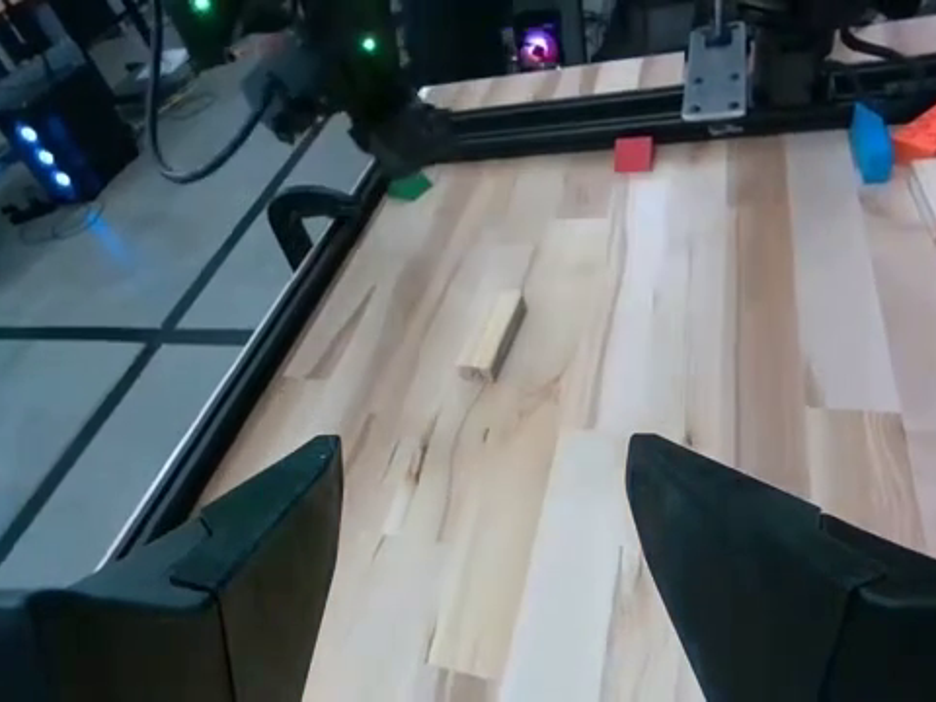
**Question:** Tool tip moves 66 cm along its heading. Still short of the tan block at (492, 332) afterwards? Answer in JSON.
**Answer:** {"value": false}

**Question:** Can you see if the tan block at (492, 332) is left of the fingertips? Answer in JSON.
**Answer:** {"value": false}

